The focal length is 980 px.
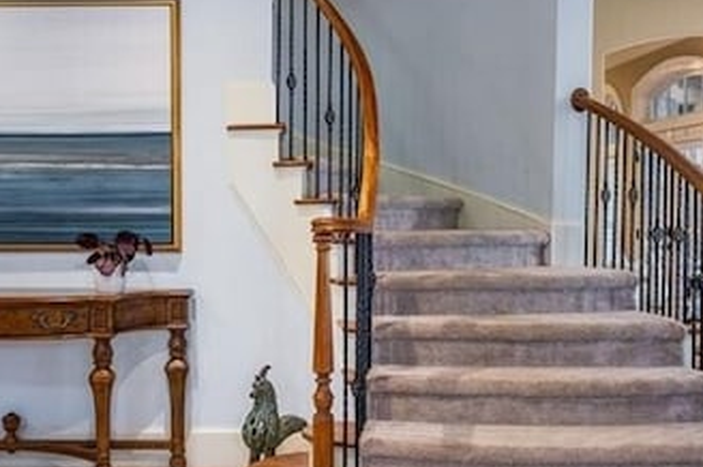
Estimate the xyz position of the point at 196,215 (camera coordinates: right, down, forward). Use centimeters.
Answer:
(-73, -9, 456)

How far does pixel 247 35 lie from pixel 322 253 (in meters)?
1.52

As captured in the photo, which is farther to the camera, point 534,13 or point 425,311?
point 534,13

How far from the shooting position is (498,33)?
551 cm

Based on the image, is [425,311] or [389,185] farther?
[389,185]

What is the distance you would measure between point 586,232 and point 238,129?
6.21ft

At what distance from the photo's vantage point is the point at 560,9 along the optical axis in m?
5.09

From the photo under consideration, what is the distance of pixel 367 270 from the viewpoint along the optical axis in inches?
147

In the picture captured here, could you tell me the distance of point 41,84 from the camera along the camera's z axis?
14.6 ft

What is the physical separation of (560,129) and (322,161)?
1.42 meters

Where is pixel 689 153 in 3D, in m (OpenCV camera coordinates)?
(2.90, -0.70, 8.98)

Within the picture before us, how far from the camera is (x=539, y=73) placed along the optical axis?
5231 millimetres

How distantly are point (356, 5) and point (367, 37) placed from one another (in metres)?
0.21

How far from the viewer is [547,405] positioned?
3.85 metres

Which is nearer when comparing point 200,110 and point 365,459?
point 365,459

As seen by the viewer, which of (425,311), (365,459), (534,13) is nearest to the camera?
(365,459)

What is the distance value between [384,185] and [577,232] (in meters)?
1.29

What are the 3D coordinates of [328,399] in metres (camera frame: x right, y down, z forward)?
(-0.08, 0.59, 3.50)

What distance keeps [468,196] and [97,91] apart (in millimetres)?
2276

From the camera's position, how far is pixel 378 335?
407 centimetres

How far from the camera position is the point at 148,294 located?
4334 mm

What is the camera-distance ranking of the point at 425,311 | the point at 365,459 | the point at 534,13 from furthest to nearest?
the point at 534,13 → the point at 425,311 → the point at 365,459

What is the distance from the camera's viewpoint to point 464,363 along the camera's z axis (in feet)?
13.4
